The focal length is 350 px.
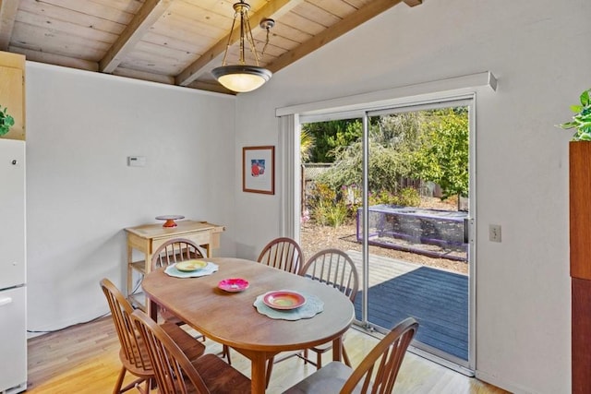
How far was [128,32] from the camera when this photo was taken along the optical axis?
2656 millimetres

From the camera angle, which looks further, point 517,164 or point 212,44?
point 212,44

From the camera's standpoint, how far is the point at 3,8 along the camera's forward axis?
2.17m

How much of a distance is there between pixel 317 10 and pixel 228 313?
2.37 metres

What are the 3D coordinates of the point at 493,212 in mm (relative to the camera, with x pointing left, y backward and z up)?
(-1304, -2332, -103)

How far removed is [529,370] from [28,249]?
3.80 metres

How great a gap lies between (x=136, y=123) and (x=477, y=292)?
332 centimetres

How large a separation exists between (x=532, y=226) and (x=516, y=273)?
317 mm

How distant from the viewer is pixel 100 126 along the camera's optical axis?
3275 mm

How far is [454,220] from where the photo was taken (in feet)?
8.55

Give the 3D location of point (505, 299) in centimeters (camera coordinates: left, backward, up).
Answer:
(-136, -229, -66)

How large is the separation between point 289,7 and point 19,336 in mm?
2806

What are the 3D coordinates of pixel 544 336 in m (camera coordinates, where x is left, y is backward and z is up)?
(-1.50, -2.14, -0.84)

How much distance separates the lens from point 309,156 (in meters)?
3.62

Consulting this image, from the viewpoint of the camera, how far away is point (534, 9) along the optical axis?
211cm

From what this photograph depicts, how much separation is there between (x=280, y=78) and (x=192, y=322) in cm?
276

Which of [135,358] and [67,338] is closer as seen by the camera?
[135,358]

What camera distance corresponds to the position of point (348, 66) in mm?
3049

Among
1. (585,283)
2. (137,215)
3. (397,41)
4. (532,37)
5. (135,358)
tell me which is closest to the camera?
(585,283)

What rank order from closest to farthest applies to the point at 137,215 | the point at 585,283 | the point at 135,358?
the point at 585,283 < the point at 135,358 < the point at 137,215

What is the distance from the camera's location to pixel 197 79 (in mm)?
3965

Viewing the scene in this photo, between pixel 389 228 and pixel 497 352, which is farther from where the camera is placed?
pixel 389 228

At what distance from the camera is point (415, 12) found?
2.61 m
